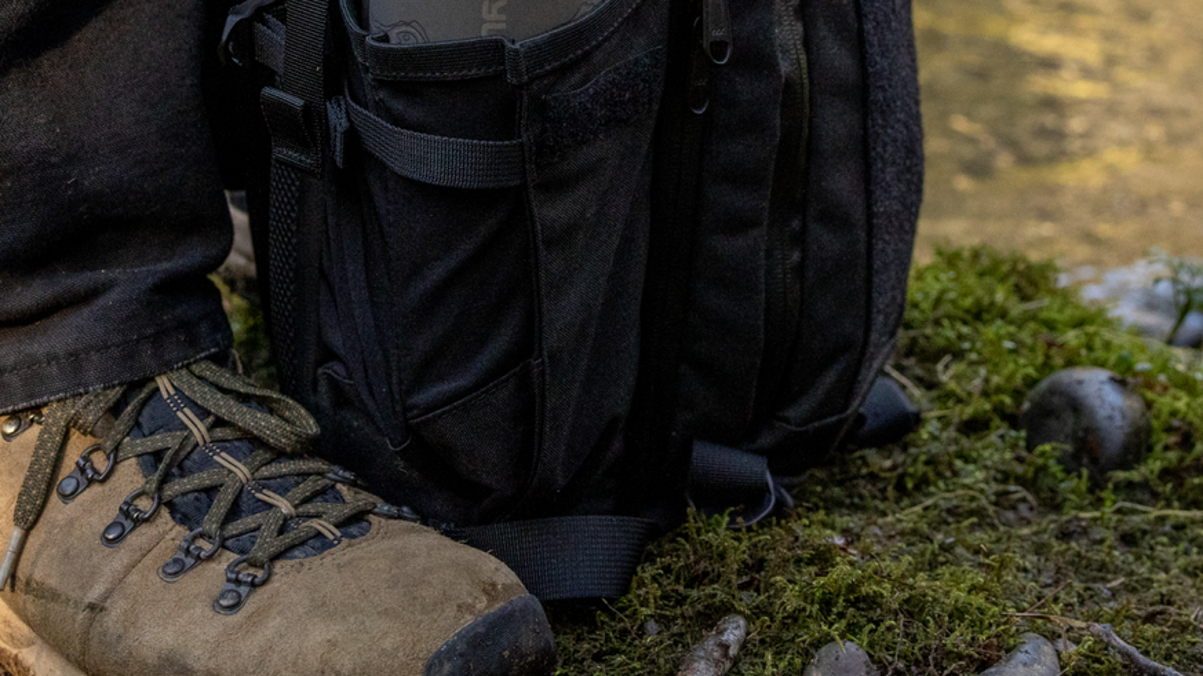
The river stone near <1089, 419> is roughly 49 millimeters across.
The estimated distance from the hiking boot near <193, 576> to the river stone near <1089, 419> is 446 millimeters.
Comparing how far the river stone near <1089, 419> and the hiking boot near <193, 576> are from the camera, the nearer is the hiking boot.
